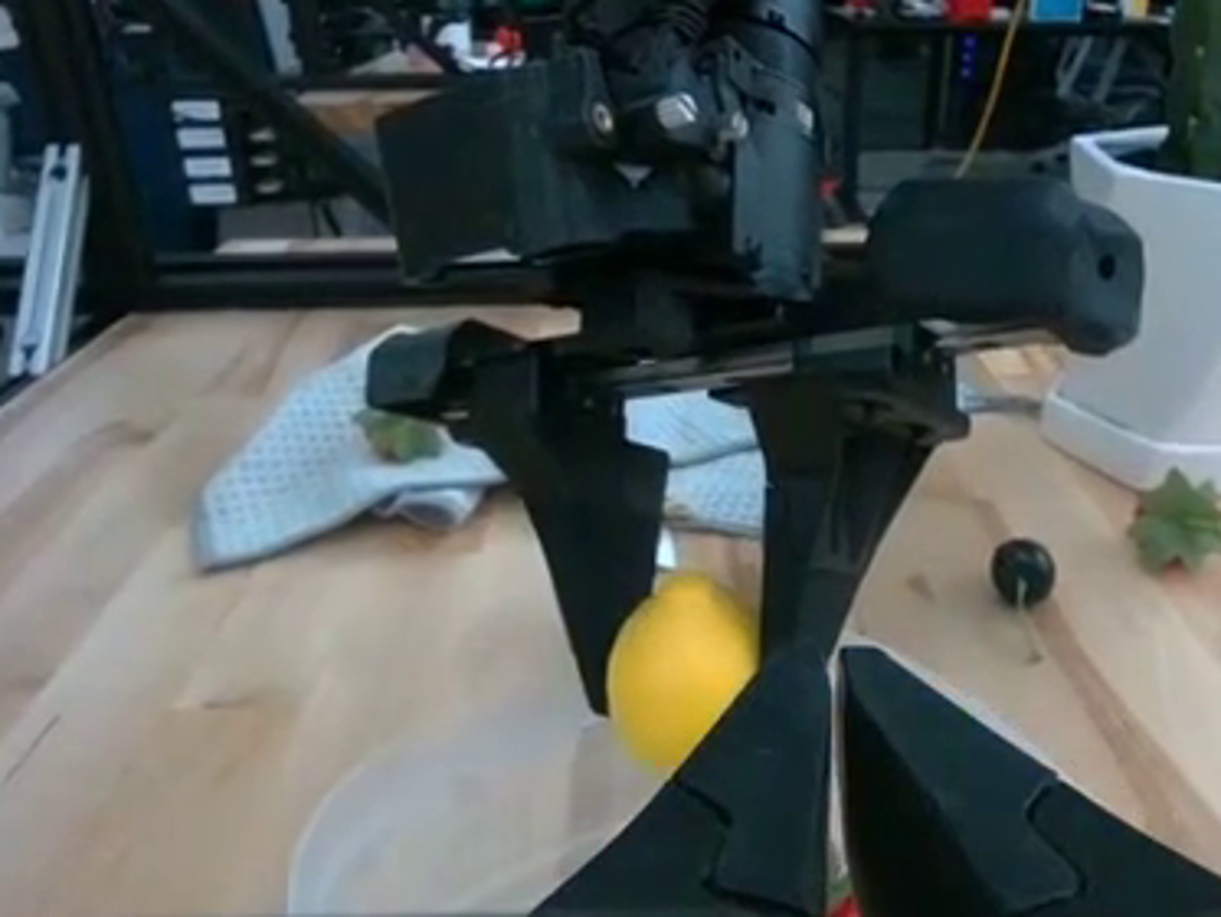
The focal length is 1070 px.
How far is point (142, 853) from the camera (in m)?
0.289
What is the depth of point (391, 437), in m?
0.476
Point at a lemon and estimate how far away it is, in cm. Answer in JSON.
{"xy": [682, 659], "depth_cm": 21.8}
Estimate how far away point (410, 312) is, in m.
0.702
